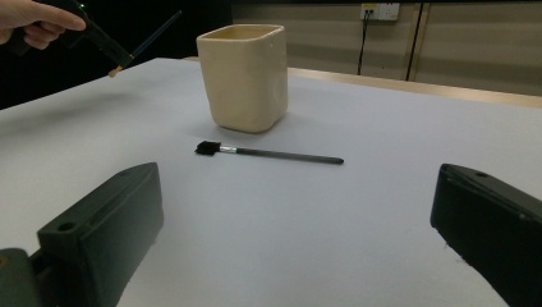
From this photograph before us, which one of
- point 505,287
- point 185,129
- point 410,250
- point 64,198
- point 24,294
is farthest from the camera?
point 185,129

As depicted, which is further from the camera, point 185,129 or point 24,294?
point 185,129

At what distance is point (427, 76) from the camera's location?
4.536 ft

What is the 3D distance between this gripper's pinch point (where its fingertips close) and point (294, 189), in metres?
0.142

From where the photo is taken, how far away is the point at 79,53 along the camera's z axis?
84.5 cm

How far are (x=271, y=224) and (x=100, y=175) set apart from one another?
0.195 m

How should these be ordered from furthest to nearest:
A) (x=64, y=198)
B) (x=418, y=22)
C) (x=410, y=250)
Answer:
(x=418, y=22), (x=64, y=198), (x=410, y=250)

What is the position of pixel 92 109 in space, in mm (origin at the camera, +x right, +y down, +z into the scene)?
(-285, -69, 442)

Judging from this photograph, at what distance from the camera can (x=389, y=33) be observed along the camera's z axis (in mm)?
1358

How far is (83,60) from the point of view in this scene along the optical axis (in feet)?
2.816

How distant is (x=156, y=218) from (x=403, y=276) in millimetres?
162

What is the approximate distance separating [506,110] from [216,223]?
373 millimetres

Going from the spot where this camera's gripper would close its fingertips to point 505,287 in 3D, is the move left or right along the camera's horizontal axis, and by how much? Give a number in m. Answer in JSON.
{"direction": "right", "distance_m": 0.051}

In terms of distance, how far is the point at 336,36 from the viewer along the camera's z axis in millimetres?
1468

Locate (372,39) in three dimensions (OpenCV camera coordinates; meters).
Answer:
(0.518, -0.576, 1.402)

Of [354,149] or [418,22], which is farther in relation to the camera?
[418,22]

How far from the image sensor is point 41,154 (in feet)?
1.103

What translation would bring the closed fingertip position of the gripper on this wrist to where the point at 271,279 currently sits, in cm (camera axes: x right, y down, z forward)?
(-0.8, 7.6, 6.9)

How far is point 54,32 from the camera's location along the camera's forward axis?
0.386 m

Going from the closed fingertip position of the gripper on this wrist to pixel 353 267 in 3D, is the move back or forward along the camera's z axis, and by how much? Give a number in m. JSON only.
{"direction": "forward", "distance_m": 0.070}

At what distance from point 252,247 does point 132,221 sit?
14.4 cm

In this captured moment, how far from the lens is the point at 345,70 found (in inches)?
60.58

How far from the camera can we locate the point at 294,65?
1.667m

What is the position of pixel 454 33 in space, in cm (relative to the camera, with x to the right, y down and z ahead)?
(83.0, -53.5, 124.2)

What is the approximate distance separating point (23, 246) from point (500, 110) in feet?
1.683

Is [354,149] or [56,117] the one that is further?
[56,117]

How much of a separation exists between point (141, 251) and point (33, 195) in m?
0.279
